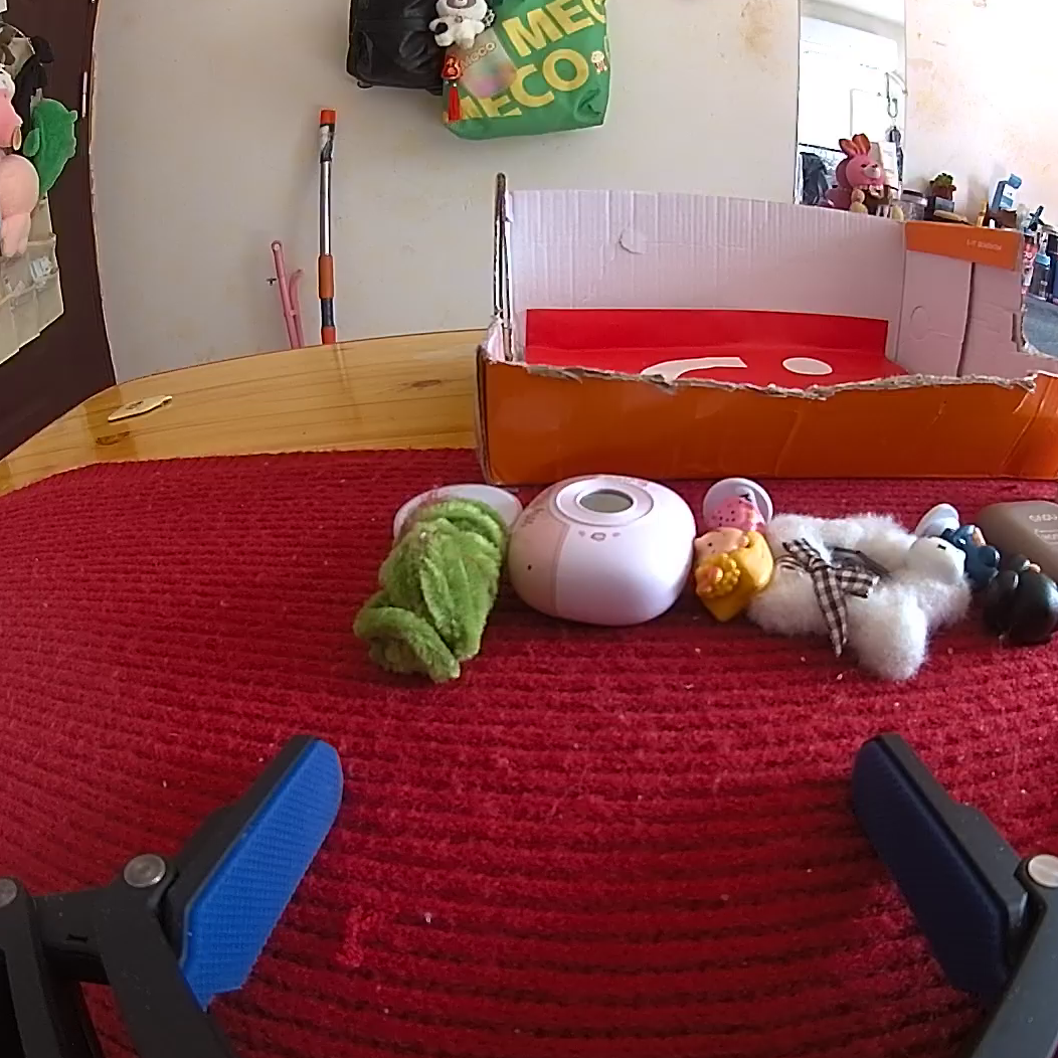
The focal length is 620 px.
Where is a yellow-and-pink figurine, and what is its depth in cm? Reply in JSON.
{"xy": [733, 566], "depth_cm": 14.2}
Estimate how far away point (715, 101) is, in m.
1.056
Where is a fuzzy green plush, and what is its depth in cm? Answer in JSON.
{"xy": [434, 596], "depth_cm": 12.4}
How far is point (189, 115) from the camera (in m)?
0.906
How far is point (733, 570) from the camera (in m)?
0.141
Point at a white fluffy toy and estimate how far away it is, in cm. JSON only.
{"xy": [857, 596], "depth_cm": 13.5}
